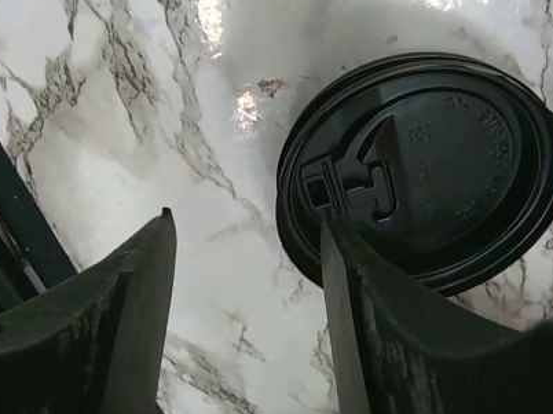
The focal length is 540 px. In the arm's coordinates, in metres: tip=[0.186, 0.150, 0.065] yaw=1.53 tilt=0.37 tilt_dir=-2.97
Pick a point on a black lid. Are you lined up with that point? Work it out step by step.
Black lid: pixel (428, 147)
Spot straight below the gripper: (263, 137)
Offset right in the picture ≈ 0.056 m
Offset up in the picture ≈ 0.007 m
Picture right, in the arm's axes = (cos(yaw), sin(yaw)) = (cos(1.53), sin(1.53)) = (0.041, 0.999)
Picture up, in the arm's axes = (-sin(yaw), cos(yaw)) = (-0.999, 0.041)
Move = offset right · picture right + offset up · picture up = 0.056 · (0.041, 0.999) + 0.007 · (-0.999, 0.041) = (-0.005, 0.056) m
Target = tip + move = (0.186, 0.150) + (-0.005, 0.056) = (0.181, 0.206) m
Length of the move = √((-0.005)² + 0.056²) = 0.056 m
Lined up (within 0.02 m)? 0.056 ≥ 0.02, so no
